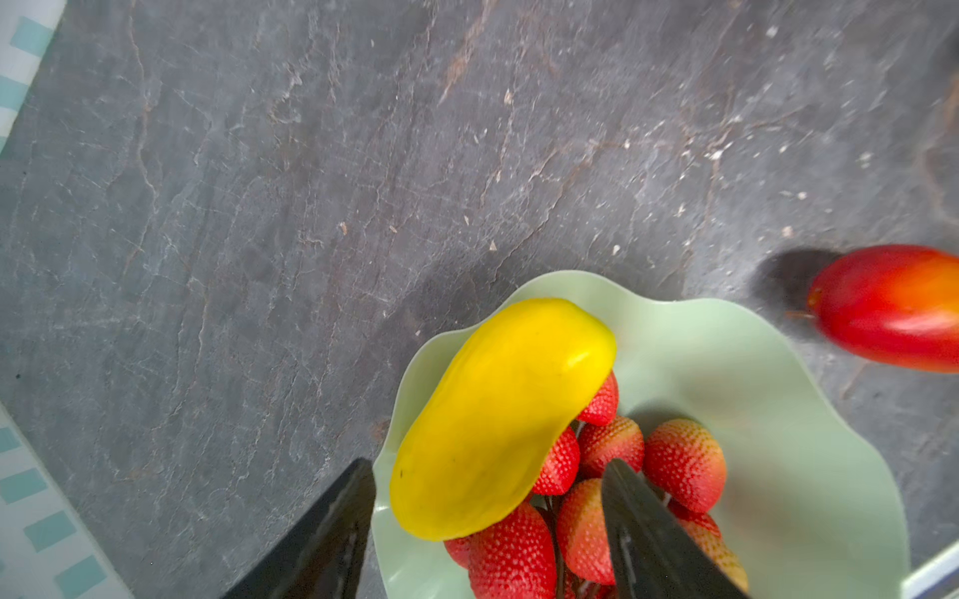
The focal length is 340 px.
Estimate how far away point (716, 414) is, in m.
0.172
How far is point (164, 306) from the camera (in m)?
0.287
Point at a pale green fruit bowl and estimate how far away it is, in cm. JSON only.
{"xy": [810, 518], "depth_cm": 14.8}
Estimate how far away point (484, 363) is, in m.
0.120
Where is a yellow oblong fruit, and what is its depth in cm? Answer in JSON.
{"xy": [524, 375], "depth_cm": 11.5}
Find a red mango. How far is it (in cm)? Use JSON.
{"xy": [870, 285], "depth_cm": 14.5}
